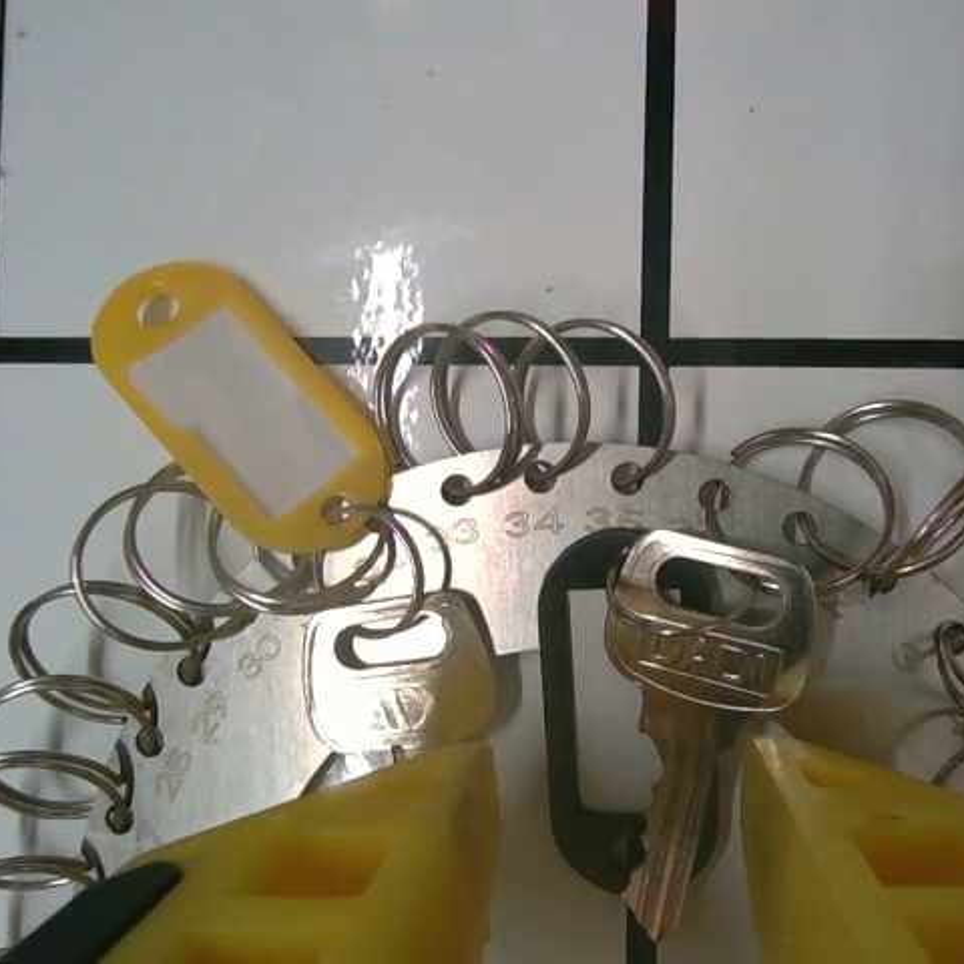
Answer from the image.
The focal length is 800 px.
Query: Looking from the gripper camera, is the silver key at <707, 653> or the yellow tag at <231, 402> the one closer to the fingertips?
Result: silver key
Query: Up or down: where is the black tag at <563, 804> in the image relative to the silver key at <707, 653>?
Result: down
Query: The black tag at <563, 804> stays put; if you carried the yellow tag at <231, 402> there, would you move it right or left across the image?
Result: right
